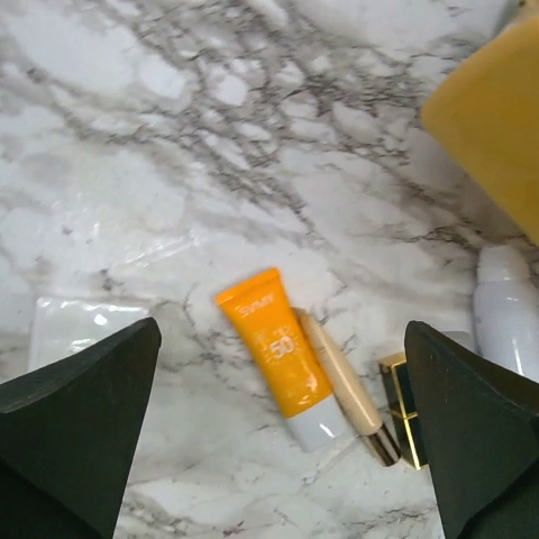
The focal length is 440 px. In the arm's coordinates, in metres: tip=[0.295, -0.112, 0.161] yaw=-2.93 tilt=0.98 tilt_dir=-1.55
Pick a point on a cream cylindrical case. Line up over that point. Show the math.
Cream cylindrical case: pixel (358, 407)
Where the gripper would land: (231, 321)
Offset right in the image: about 0.083 m
Offset up in the image: about -0.057 m
Image right, in the arm's axes = (cos(yaw), sin(yaw)) = (cos(-2.93), sin(-2.93)) = (-0.978, -0.210)
Image up, in the arm's axes = (-sin(yaw), cos(yaw)) = (0.210, -0.978)
Move = offset right * image right + offset up * image up = 0.083 * (-0.978, -0.210) + (-0.057) * (0.210, -0.978) = (-0.093, 0.038) m
Target = tip + move = (0.295, -0.112) + (-0.093, 0.038) = (0.202, -0.074) m
Length of the move = sqrt((-0.093)^2 + 0.038^2) = 0.100 m
Lined up before the move (within 0.02 m)? 0.100 >= 0.02, so no
